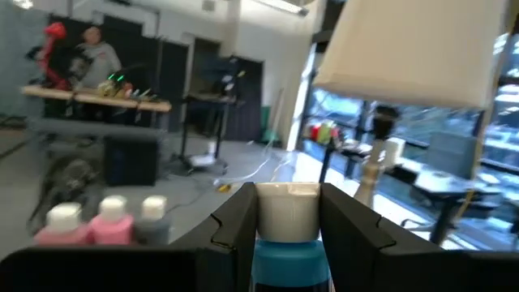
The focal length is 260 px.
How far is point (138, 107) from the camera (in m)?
2.610
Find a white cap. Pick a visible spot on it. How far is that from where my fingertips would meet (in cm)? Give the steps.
Where the fingertips would meet: at (286, 194), depth ≈ 11.0 cm
White cap: at (285, 227), depth ≈ 9.6 cm
Forward = object depth − fingertip depth = 9.6 − 11.0 = -1.4 cm
Right of the fingertips ≈ -0.1 cm
Down from the fingertips ≈ 1.0 cm
Straight-line distance = √(forward² + right² + down²) = √((-1.4)² + (-0.1)² + 1.0²) = 1.7 cm
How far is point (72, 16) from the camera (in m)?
2.777
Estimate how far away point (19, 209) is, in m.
1.907
